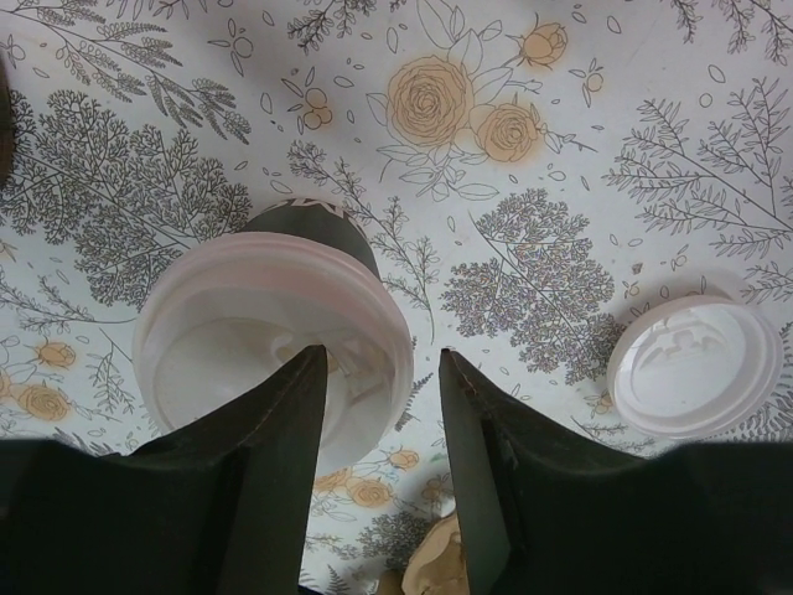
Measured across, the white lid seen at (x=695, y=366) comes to 9.2 centimetres.
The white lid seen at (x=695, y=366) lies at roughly 28.2 centimetres from the camera.
